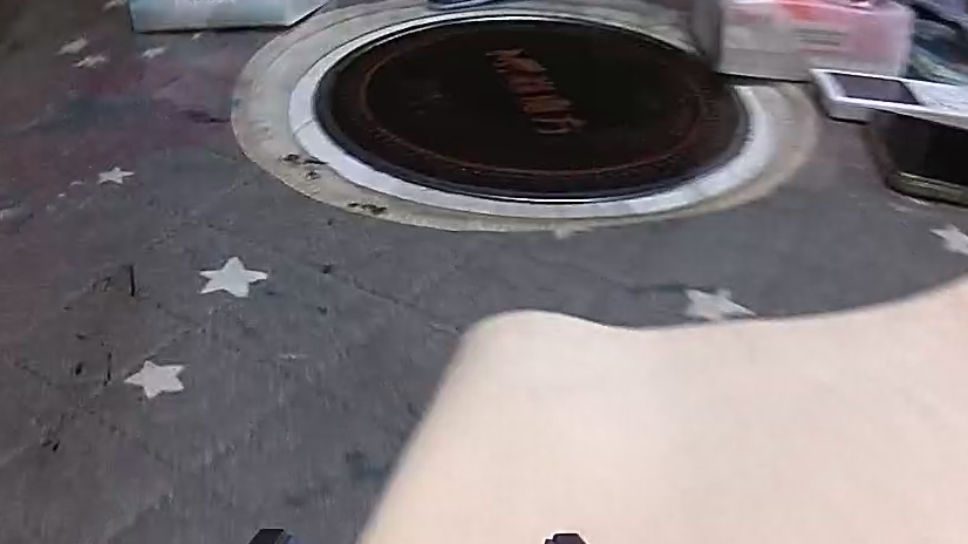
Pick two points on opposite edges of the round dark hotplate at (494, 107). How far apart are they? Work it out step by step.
Actual size ≈ 23.1 cm
Edges: (319, 98), (744, 120)
Apparent size = √((744 − 319)² + (120 − 98)²) = 426 px
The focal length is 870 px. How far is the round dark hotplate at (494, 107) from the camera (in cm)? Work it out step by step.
Distance = focal length × actual size ÷ apparent size = 870 × 23.1 ÷ 426 = 47.2 cm
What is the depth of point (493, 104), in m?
0.455
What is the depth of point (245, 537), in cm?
24.0
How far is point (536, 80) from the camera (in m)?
0.477
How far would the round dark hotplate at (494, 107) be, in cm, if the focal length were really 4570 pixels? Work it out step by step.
Distance = focal length × actual size ÷ apparent size = 4570 × 23.1 ÷ 426 = 247.8 cm
